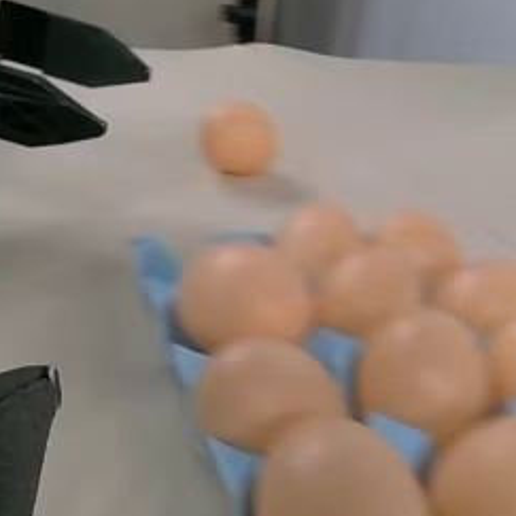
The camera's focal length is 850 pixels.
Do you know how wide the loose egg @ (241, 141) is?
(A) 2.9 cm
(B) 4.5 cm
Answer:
(B) 4.5 cm
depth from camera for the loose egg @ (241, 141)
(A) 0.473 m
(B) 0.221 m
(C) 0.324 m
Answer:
(A) 0.473 m
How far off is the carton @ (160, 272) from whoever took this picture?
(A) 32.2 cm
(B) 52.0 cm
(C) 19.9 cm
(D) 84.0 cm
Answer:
(A) 32.2 cm
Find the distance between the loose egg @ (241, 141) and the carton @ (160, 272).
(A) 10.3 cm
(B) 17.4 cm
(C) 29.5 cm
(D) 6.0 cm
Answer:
(B) 17.4 cm
